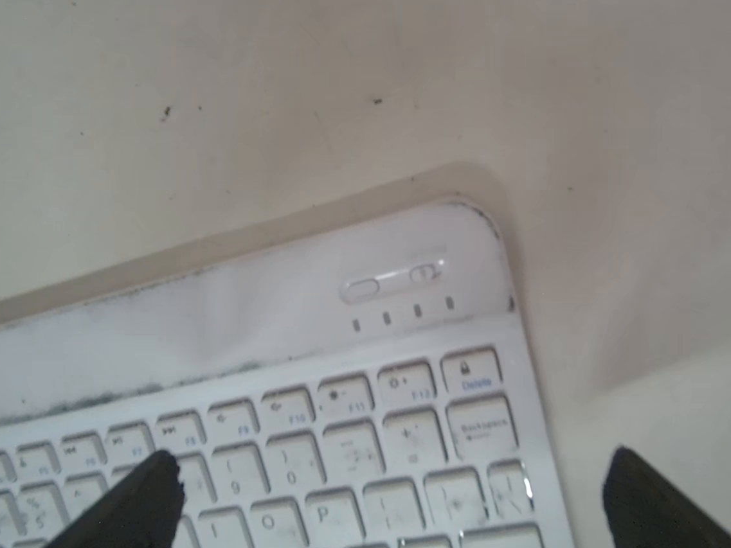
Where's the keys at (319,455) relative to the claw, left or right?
Pretty sure it's left.

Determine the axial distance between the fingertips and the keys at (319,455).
27 millimetres along the approach axis.

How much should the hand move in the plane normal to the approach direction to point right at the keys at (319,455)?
Move 23 millimetres left and 31 millimetres down.

